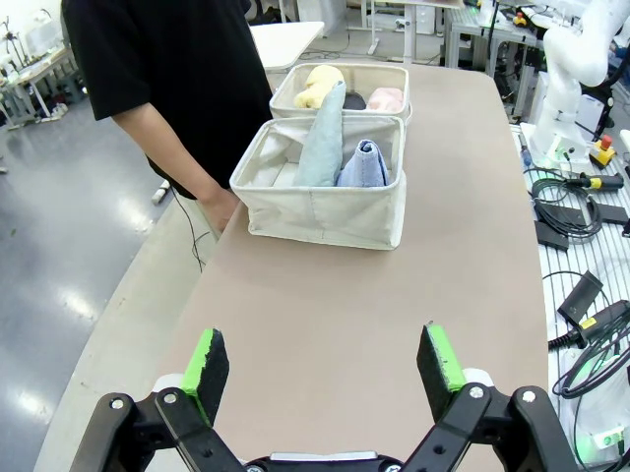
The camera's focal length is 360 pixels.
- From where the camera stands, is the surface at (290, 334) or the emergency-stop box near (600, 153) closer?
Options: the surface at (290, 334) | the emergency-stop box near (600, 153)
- the surface at (290, 334)
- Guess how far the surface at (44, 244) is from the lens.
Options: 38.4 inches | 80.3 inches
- 80.3 inches
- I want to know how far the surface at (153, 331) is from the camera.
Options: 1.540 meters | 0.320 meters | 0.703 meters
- 1.540 meters
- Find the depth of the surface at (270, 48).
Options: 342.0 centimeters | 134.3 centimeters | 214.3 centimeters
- 134.3 centimeters
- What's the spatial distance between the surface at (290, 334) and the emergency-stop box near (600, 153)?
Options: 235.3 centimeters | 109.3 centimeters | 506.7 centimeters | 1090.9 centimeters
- 109.3 centimeters
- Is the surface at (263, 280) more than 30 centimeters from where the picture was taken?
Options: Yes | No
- Yes
